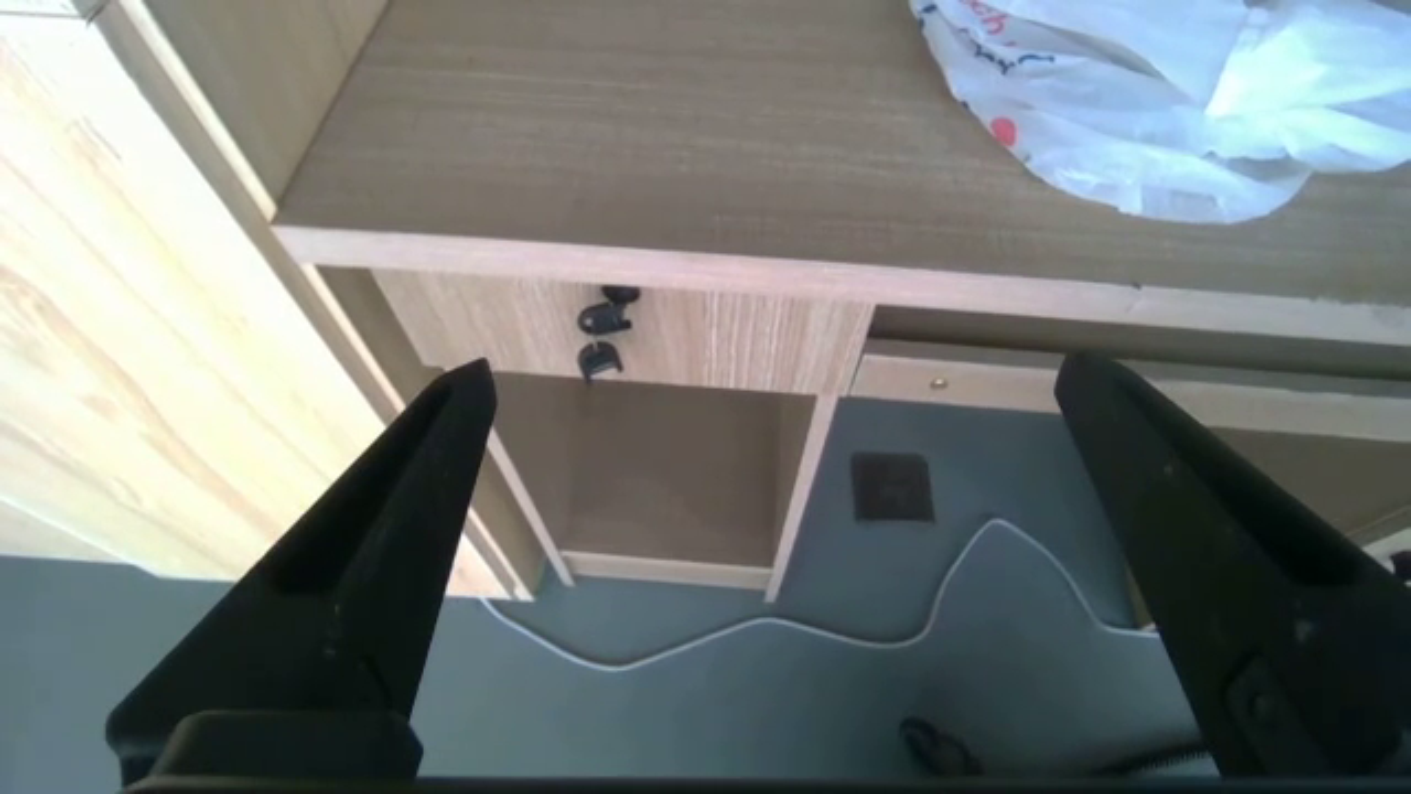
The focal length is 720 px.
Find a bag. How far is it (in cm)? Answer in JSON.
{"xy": [1173, 109], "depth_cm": 35.0}
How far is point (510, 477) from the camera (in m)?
0.681
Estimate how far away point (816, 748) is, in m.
0.925
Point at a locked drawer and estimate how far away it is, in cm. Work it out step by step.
Pixel: (722, 340)
Edges: (397, 317), (858, 350)
Span in pixels = sqrt((858 - 397)^2 + (350 - 317)^2) = 462 px
True span: about 29.0 cm
Depth = focal length * true span / span in pixels = 720 * 29.0 / 462 = 45.2 cm
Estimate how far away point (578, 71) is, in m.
0.435
